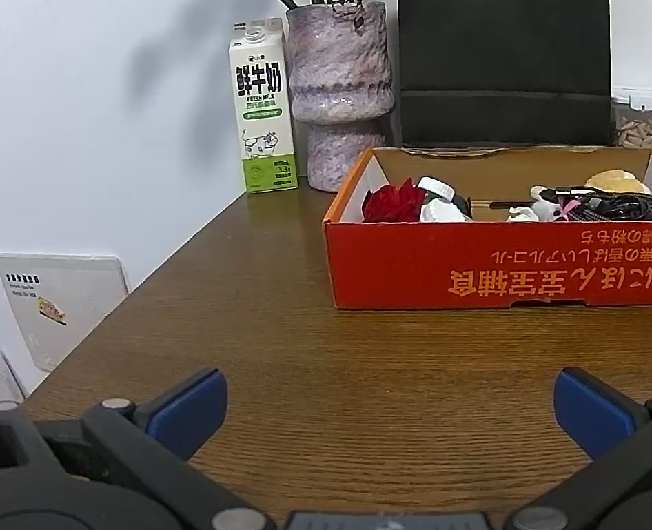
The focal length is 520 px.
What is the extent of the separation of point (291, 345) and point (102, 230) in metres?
0.726

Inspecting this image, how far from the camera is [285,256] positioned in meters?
0.500

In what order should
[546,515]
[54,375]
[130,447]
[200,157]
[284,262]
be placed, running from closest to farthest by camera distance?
[546,515] < [130,447] < [54,375] < [284,262] < [200,157]

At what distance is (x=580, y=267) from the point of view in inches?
12.98

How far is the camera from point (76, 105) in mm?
839

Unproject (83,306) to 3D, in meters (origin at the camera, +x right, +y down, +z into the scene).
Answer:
(-0.532, 0.092, 1.033)

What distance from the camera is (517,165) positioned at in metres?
0.523

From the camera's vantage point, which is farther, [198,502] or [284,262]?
[284,262]

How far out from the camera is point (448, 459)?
24.3cm

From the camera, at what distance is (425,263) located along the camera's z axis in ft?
1.164

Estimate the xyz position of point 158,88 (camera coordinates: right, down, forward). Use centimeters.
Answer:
(-28.3, -28.5, 78.4)

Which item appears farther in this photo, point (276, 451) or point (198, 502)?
point (276, 451)

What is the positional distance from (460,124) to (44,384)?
1.677 feet

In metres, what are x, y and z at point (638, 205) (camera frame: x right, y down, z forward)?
(0.246, -0.046, 0.352)

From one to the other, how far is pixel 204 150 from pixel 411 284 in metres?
0.552

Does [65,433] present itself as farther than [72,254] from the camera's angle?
No

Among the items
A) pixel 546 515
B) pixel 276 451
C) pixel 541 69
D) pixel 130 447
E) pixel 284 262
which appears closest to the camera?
pixel 546 515

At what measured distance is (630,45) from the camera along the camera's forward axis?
567 millimetres

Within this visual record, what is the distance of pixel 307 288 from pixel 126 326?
0.517 ft

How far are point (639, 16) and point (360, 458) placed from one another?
0.663 meters

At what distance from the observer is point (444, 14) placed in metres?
0.533

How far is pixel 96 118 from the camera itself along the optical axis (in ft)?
2.754

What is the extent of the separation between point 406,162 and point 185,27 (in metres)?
0.444
